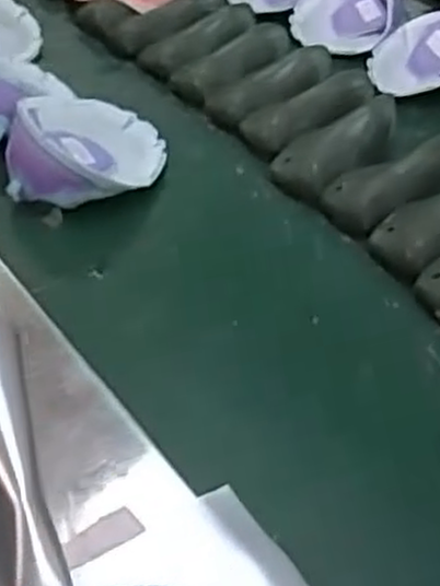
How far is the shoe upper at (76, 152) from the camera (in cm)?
84.9
